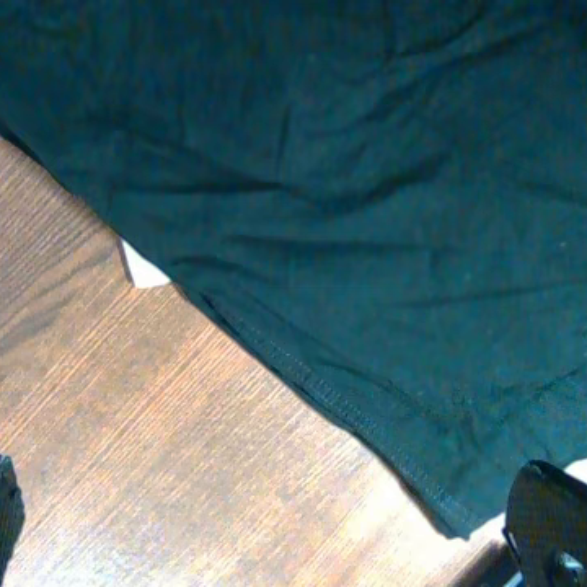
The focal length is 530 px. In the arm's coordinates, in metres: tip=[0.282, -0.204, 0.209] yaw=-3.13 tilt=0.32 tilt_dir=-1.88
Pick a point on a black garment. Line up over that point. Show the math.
Black garment: at (452, 189)
Going straight down, the gripper lands at: (228, 306)
Error right in the image ~ 0.130 m
Error up in the image ~ 0.067 m
Image right, in the arm's axes = (cos(yaw), sin(yaw)) = (cos(-3.13), sin(-3.13)) = (-1.000, -0.012)
Image up, in the arm's axes = (-sin(yaw), cos(yaw)) = (0.012, -1.000)
Move = error right * image right + error up * image up = 0.130 * (-1.000, -0.012) + 0.067 * (0.012, -1.000) = (-0.129, -0.069) m
Goal = tip + move = (0.282, -0.204) + (-0.129, -0.069) = (0.153, -0.273) m
Distance to move = sqrt((-0.129)**2 + (-0.069)**2) = 0.146 m
Lined up before the move (within 0.02 m)? 0.146 >= 0.02, so no
